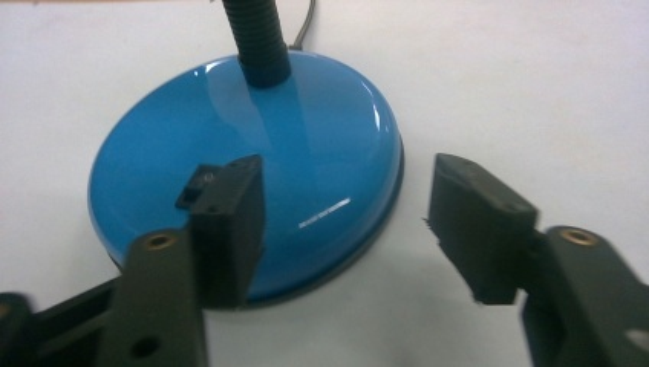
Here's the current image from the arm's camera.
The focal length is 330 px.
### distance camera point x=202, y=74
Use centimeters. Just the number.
17.6

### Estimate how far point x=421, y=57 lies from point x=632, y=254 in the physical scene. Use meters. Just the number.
0.149

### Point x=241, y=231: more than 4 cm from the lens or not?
Yes

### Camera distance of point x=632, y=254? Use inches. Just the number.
4.8

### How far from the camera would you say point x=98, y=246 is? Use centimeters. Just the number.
14.5

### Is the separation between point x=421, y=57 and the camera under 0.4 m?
Yes

